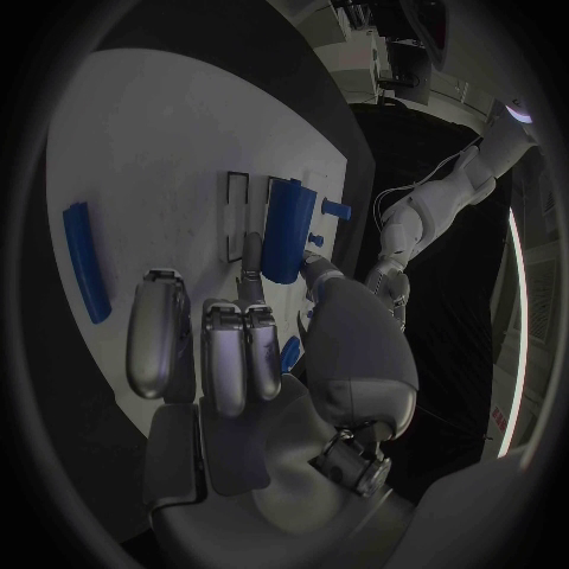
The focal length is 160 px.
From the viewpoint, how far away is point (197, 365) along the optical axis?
127 mm

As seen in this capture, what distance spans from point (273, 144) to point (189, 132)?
0.265ft

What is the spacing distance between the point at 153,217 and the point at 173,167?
0.092 feet

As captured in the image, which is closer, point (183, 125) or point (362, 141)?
point (183, 125)

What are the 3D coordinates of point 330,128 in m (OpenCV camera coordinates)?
(0.076, -0.194, 0.196)

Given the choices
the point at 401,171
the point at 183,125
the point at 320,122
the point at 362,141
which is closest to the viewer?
the point at 183,125

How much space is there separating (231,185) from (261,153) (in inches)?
1.84

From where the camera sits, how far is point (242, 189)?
11.0 centimetres

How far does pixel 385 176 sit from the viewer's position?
98.4 cm

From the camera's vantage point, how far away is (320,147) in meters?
0.19

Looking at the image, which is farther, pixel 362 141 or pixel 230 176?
pixel 362 141

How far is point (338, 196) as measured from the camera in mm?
279

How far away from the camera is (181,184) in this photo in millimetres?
85

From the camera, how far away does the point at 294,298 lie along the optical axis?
0.829 feet

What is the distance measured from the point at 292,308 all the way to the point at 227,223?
171 mm

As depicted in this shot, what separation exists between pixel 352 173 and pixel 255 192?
0.32 m

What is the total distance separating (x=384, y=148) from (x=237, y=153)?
138.7cm

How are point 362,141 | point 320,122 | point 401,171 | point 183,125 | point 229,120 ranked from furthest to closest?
1. point 401,171
2. point 362,141
3. point 320,122
4. point 229,120
5. point 183,125

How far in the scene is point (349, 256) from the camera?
49.4 cm

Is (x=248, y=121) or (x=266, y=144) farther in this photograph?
(x=266, y=144)

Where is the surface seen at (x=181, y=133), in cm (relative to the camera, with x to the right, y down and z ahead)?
(-6.2, -7.6, 7.2)

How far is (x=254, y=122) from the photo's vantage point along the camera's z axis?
10.7 centimetres

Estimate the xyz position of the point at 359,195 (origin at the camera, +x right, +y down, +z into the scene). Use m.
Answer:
(0.235, -0.213, 0.413)
